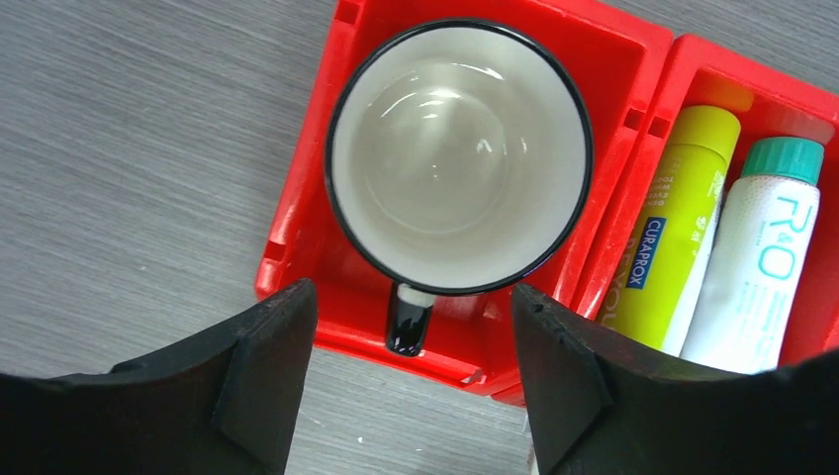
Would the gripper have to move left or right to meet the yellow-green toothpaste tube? right
